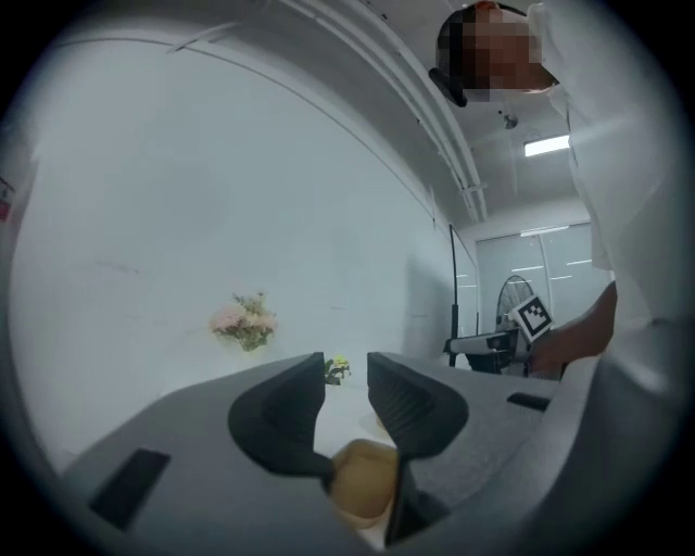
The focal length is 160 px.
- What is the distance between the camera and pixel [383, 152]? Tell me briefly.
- From the lens, pixel [383, 152] is about 112 cm away.
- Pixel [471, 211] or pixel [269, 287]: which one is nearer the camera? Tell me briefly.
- Of the two, pixel [471, 211] and pixel [269, 287], the one nearest the camera is pixel [269, 287].
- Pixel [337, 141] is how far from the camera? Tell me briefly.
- The range from the camera to pixel [337, 141] is 76 cm.
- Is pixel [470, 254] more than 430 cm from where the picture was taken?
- no
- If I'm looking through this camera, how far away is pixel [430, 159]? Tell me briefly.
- In camera coordinates, pixel [430, 159] has a depth of 214 cm.
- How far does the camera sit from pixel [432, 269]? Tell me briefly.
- Pixel [432, 269] lies at roughly 144 cm from the camera.
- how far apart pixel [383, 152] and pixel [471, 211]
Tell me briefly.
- The segment joining pixel [383, 152] and pixel [471, 211] has a length of 199 cm.
